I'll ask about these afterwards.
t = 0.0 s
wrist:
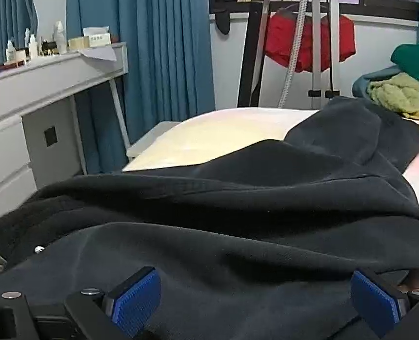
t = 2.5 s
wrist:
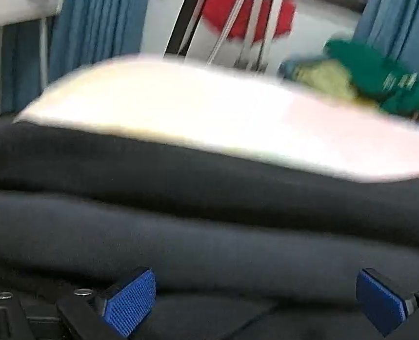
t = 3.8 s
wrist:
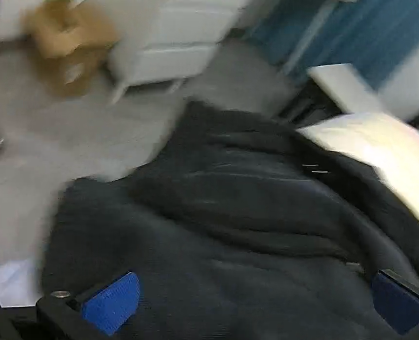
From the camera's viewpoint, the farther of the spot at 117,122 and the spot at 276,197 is the spot at 117,122.
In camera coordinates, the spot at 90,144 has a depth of one hundred twenty-one centimetres.
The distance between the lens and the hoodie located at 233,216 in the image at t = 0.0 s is thirty-three centimetres.
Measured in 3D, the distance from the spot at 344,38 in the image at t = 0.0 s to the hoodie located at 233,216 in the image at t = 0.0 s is one hundred thirty-three centimetres.
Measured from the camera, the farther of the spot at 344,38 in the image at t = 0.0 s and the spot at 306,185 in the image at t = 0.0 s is the spot at 344,38 in the image at t = 0.0 s.
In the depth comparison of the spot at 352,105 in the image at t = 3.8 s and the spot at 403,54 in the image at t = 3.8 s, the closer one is the spot at 352,105 in the image at t = 3.8 s.
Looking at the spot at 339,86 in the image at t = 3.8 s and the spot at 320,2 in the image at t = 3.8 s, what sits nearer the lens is the spot at 339,86 in the image at t = 3.8 s.
